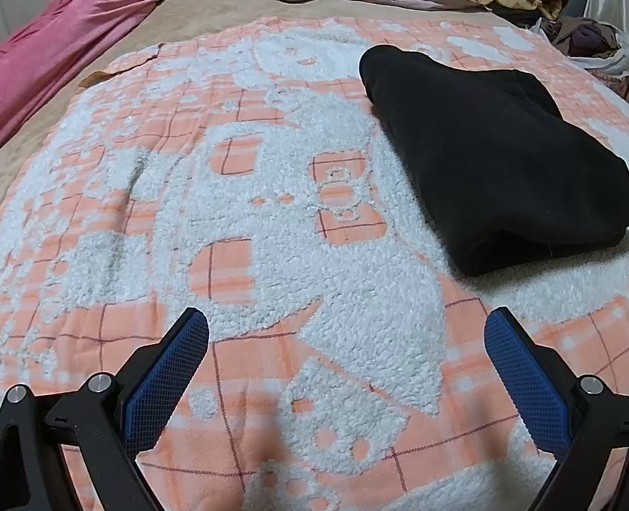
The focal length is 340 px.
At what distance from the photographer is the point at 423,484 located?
0.136 metres

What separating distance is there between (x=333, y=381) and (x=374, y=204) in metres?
0.134

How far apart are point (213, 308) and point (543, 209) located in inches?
8.19

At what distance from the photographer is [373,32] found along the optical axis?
507mm

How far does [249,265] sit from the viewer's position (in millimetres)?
217

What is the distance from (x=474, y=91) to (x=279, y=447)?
289 millimetres

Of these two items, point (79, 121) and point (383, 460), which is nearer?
point (383, 460)

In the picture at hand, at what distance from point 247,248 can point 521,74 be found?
0.331 meters

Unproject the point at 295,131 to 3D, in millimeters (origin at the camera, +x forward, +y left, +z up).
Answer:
(308, 20, 117)

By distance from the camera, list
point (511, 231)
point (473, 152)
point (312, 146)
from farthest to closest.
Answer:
point (312, 146), point (473, 152), point (511, 231)

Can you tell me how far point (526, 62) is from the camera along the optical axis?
43.8cm

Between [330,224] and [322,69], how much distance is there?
0.272 meters

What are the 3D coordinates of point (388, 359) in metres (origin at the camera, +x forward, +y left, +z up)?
(0.174, -0.039, -0.057)

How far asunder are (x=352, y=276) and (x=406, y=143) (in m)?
0.113

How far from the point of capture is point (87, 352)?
17.5 centimetres

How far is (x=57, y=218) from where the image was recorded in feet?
0.827

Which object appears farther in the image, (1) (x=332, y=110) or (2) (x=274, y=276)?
(1) (x=332, y=110)

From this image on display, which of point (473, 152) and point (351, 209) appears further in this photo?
point (351, 209)

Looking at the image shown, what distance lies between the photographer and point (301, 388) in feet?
0.550

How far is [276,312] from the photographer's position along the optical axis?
0.195m

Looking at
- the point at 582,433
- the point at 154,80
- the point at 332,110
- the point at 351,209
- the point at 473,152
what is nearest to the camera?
the point at 582,433

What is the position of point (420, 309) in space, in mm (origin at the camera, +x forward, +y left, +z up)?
(190, -61, -32)

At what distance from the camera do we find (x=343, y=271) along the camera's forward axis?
0.210 metres
